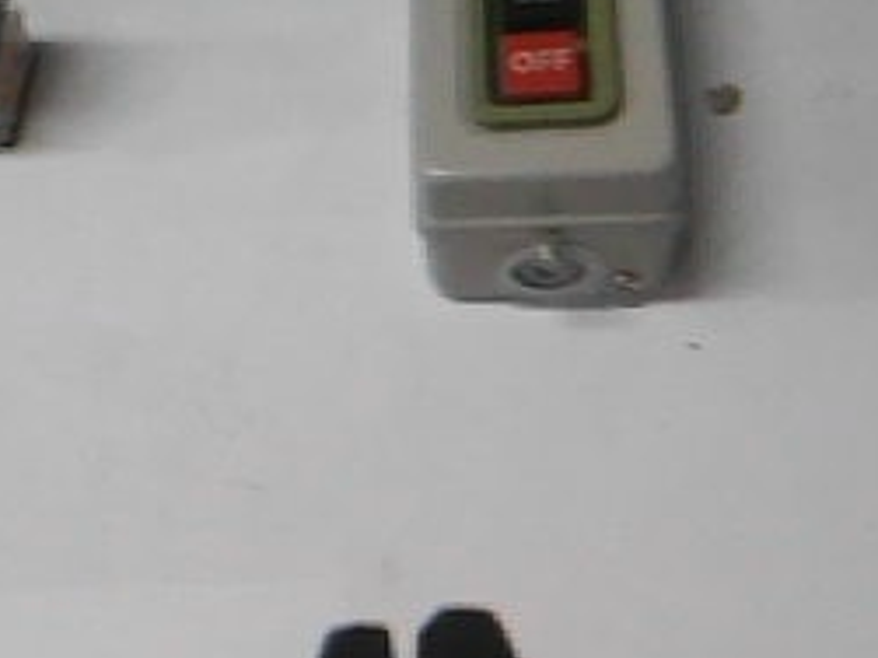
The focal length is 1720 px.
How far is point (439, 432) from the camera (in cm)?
38.4
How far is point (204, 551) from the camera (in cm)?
37.2
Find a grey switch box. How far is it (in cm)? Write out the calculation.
Position in the image: (554, 190)
Edges: (414, 78), (669, 78)
Span in the image = 669 − 414 = 255 px
Real span ≈ 5.6 cm
Distance = focal length × real span / span in the image = 1720 × 5.6 / 255 = 37.8 cm
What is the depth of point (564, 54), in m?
0.375
